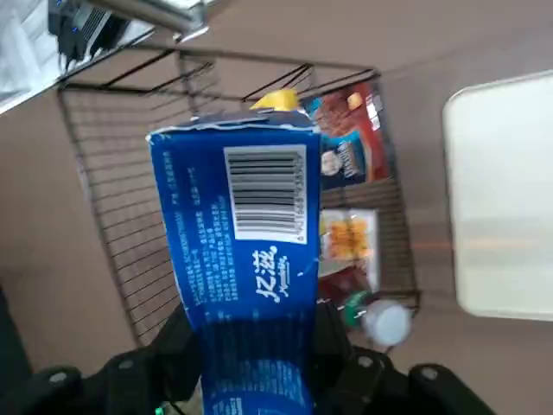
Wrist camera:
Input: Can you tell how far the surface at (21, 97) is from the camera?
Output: 39.6 in
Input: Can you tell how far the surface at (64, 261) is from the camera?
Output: 43.3 in
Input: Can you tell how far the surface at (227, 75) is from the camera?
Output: 26.9 in
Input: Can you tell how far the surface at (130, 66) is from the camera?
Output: 31.1 in
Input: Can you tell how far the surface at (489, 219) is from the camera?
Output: 21.2 in
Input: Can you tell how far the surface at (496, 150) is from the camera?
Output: 20.1 in
